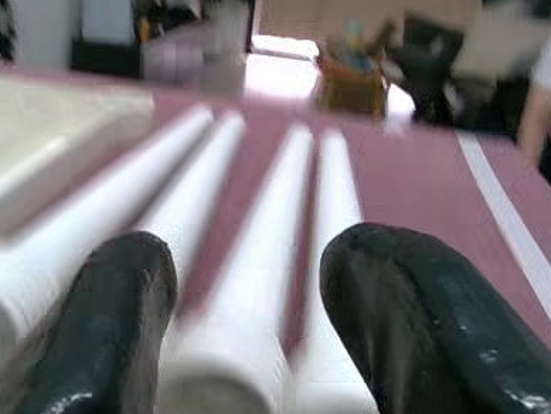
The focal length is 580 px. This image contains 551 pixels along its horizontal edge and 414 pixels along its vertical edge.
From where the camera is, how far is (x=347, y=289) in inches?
3.68

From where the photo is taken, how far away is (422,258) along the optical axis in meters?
0.076

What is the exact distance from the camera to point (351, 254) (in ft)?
0.302

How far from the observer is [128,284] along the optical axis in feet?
0.234

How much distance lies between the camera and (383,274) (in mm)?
81

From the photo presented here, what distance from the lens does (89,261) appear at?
0.079 m

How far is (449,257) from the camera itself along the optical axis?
7.6cm

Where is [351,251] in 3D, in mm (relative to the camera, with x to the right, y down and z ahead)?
(12, 7, 92)

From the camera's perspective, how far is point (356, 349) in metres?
0.092

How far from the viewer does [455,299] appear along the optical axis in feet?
0.227
